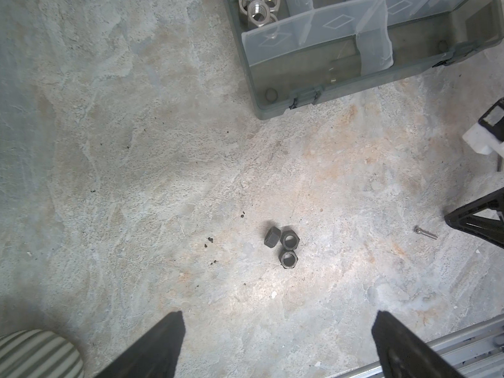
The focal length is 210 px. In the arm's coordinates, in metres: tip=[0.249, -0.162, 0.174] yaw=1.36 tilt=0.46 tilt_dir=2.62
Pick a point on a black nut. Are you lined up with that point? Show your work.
Black nut: at (271, 239)
Going straight down, the gripper lands at: (256, 240)
Error right in the picture ≈ 0.016 m
Error up in the picture ≈ 0.003 m
Picture right, in the arm's axes = (cos(yaw), sin(yaw)) = (cos(1.36), sin(1.36)) = (0.209, 0.978)
Picture up, in the arm's axes = (-sin(yaw), cos(yaw)) = (-0.978, 0.209)
Move = error right × picture right + error up × picture up = 0.016 × (0.209, 0.978) + 0.003 × (-0.978, 0.209) = (0.000, 0.016) m
New position = tip + move = (0.249, -0.162) + (0.000, 0.016) = (0.249, -0.146) m
Distance to move = √(0.000² + 0.016²) = 0.016 m
Lined up (within 0.02 m)? 0.016 < 0.02, so yes
